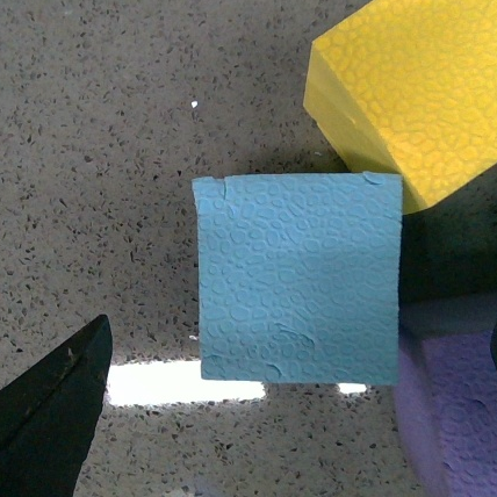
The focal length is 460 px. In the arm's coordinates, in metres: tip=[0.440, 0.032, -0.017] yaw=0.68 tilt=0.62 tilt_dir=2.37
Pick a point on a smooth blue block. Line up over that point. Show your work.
Smooth blue block: pixel (299, 247)
Going straight down, the gripper lands at: (291, 314)
Offset right in the picture ≈ 0.002 m
Offset up in the picture ≈ 0.019 m
Picture right, in the arm's axes = (cos(yaw), sin(yaw)) = (cos(0.68), sin(0.68)) = (0.778, 0.629)
Picture up, in the arm's axes = (-sin(yaw), cos(yaw)) = (-0.629, 0.778)
Move = offset right × picture right + offset up × picture up = 0.002 × (0.778, 0.629) + 0.019 × (-0.629, 0.778) = (-0.010, 0.016) m
New position = tip + move = (0.440, 0.032) + (-0.010, 0.016) = (0.430, 0.048) m
Length of the move = √((-0.010)² + 0.016²) = 0.019 m
Lined up already (within 0.02 m)? 0.019 < 0.02, so yes
